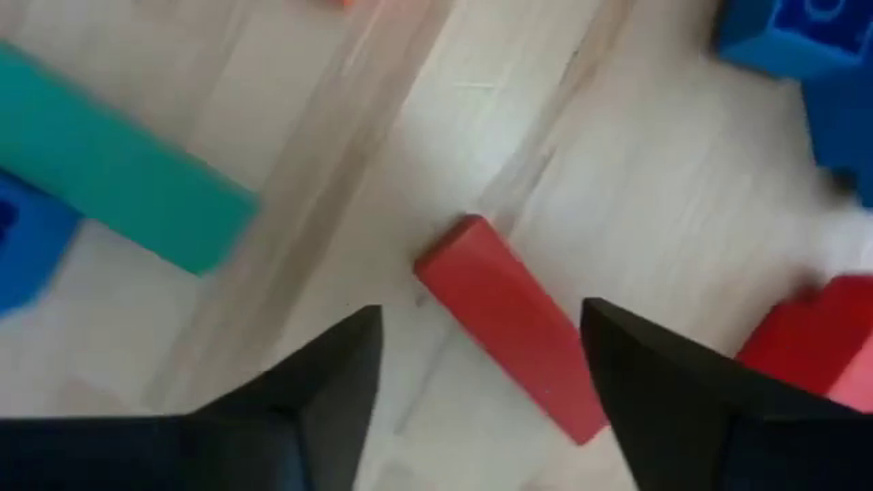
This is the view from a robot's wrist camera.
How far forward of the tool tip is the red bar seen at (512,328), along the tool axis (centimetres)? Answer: 1.7 cm.
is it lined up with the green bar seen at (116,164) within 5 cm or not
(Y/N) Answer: N.
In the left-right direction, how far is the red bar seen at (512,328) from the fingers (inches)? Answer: Right 0.4 in.
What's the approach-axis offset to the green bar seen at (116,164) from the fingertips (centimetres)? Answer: 0.7 cm.
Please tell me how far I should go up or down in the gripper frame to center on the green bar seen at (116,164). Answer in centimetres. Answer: Up 3.8 cm.
